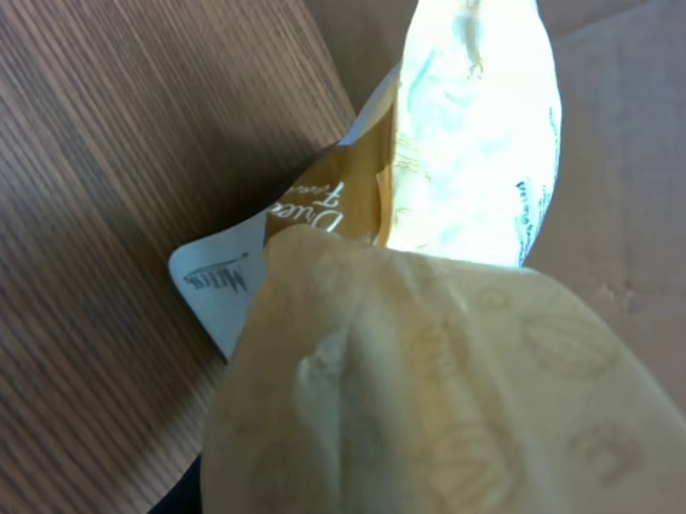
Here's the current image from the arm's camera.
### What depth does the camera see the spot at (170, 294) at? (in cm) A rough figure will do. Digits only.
19

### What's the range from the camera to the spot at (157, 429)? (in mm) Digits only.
186

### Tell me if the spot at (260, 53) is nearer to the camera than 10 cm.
nope

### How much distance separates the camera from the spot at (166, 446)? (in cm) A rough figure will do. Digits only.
19

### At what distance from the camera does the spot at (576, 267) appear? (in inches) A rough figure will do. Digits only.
11

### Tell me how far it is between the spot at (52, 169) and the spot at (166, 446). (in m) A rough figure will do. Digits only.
0.12

